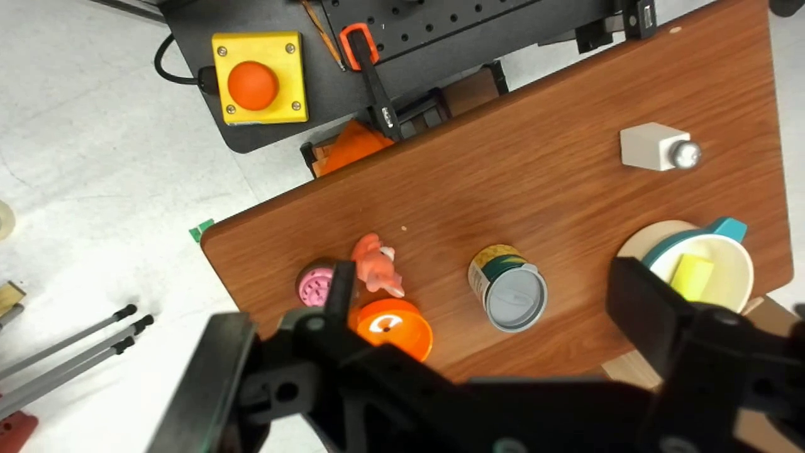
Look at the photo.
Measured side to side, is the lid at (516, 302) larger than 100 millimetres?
no
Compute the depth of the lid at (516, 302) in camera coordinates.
463 millimetres
